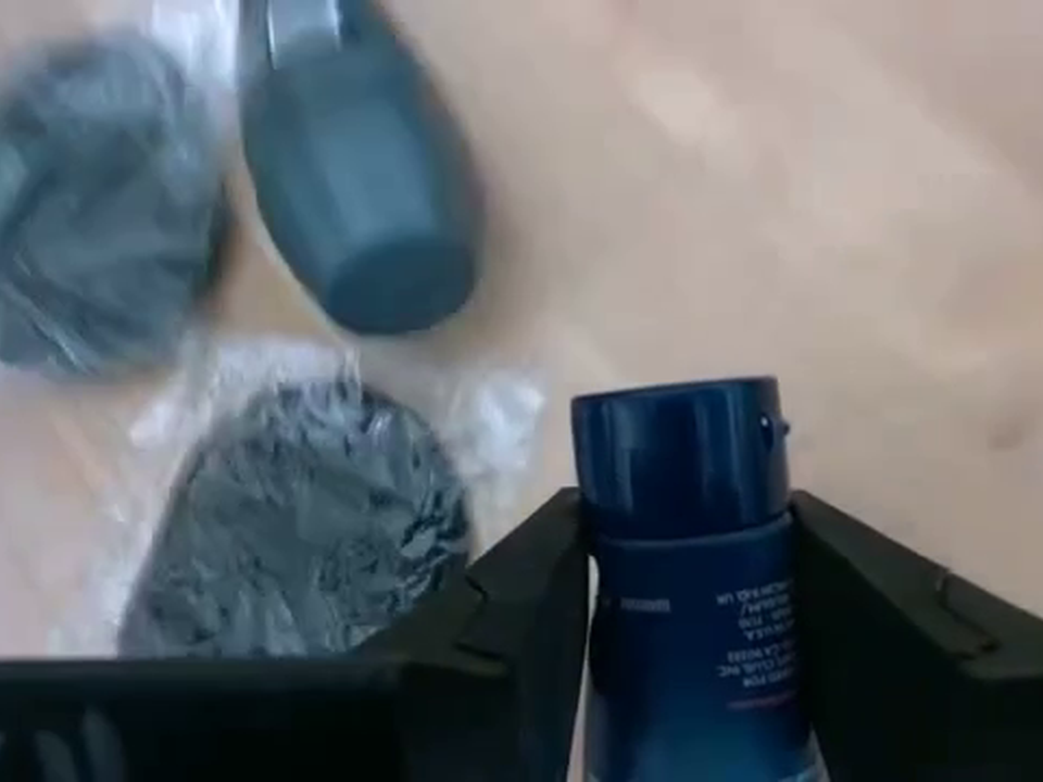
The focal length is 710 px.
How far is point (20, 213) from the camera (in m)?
0.175
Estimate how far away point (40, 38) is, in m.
0.206
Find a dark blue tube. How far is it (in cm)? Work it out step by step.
Position in the image: (694, 717)
Endpoints: (598, 595), (789, 578)
Size in the image = √((789 - 598)² + (595 - 578)²) = 192 px
True size ≈ 2.4 cm
Depth = focal length × true size / size in the image = 710 × 2.4 / 192 = 8.9 cm
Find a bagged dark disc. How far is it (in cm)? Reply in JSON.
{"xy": [311, 539], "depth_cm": 15.5}
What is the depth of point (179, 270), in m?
0.171
